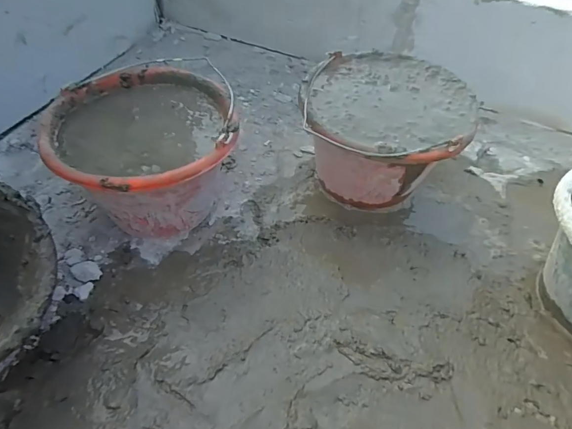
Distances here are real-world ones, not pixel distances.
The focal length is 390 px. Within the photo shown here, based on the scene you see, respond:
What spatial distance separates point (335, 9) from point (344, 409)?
760 mm

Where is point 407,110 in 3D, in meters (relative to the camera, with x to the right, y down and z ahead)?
(0.167, -0.144, 0.542)

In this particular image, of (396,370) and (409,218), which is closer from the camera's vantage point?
(396,370)

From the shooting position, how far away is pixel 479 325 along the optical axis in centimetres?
49.3

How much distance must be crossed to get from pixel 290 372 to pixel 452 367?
0.186 m

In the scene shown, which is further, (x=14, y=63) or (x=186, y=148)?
(x=14, y=63)

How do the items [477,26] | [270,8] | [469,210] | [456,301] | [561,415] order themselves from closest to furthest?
[561,415] → [456,301] → [469,210] → [477,26] → [270,8]

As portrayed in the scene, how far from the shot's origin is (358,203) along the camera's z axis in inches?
24.14

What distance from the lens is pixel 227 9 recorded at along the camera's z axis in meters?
0.929

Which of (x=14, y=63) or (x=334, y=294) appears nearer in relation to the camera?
(x=334, y=294)

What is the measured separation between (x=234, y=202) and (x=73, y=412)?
0.349 meters

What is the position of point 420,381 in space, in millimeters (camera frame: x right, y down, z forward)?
(150, 186, 437)

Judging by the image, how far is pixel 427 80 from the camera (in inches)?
23.16

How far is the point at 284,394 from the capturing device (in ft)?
1.387

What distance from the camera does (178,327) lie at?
1.551 feet

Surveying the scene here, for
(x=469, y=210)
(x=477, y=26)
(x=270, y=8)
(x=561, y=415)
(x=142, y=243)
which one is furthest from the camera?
(x=270, y=8)

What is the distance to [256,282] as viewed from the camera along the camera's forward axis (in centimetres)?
51.8

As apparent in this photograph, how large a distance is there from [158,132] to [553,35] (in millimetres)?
697

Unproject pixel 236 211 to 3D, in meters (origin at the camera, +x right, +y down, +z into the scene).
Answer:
(-0.079, -0.004, 0.613)

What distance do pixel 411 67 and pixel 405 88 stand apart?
0.202 ft

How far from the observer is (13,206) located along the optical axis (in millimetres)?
428

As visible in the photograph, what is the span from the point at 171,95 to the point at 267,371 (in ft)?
1.305

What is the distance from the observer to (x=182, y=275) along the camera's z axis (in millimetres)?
522
